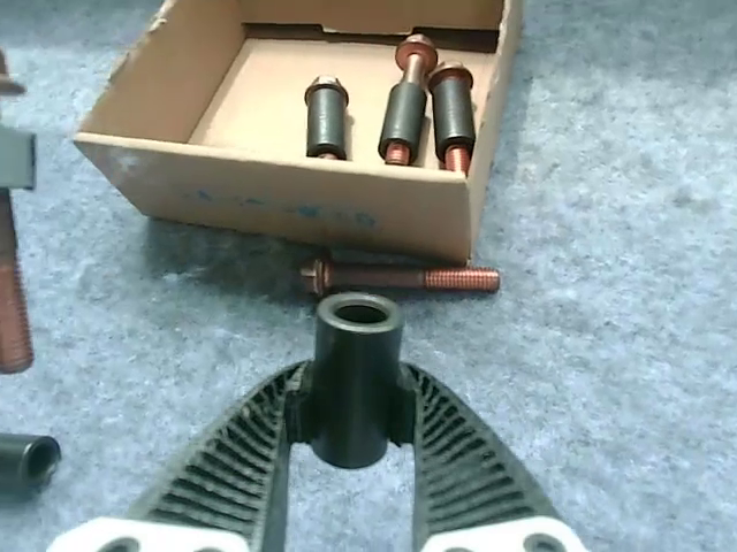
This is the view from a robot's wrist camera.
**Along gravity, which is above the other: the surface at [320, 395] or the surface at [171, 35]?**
surface at [320, 395]

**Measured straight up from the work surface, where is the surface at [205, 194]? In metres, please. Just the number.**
0.028

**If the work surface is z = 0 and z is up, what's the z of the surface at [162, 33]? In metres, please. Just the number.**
0.045

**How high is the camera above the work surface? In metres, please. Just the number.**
0.178

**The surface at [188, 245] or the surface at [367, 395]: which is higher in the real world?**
surface at [367, 395]

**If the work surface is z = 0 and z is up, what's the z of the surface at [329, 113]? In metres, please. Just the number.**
0.019

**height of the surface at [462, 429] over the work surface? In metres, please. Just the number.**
0.078

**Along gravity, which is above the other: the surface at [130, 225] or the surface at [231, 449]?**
surface at [231, 449]

